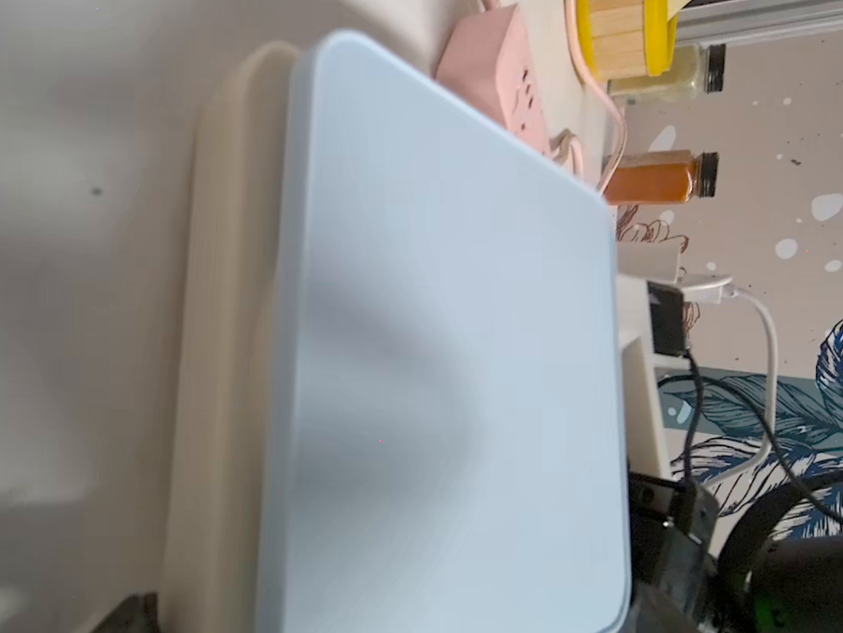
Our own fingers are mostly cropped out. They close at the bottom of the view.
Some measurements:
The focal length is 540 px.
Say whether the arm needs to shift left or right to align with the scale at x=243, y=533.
left
